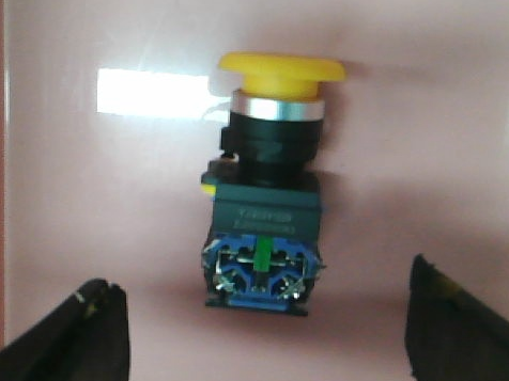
### Across and up/down, how far is the yellow-capped button near 274,76 from where the TCP is pointing in centimetres?
Right: 0.2 cm, then up: 4.4 cm

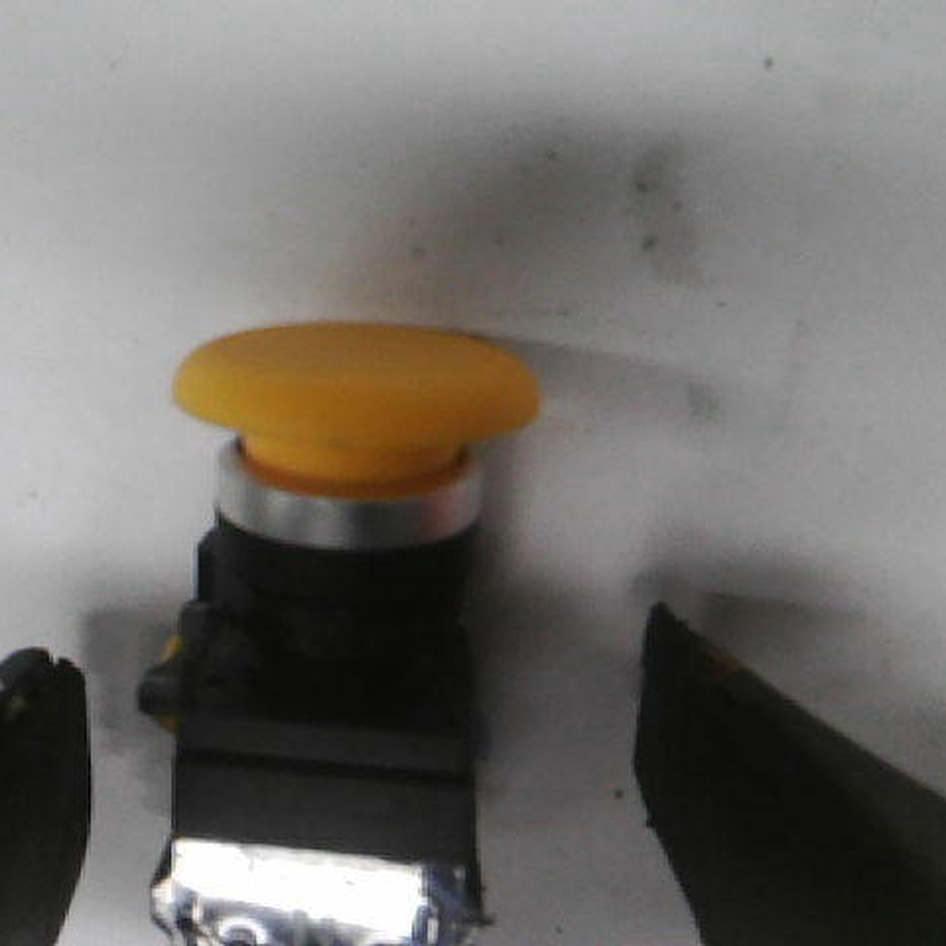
### Across and up/down, how far is the yellow-capped button near 339,405 from where the TCP is pointing in centimetres?
Left: 0.3 cm, then up: 4.3 cm

